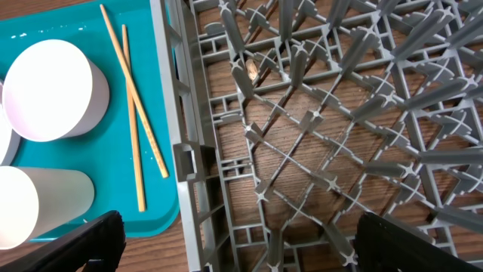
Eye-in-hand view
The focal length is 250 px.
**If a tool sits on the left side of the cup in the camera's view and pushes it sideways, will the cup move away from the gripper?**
no

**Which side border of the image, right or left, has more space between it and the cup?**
right

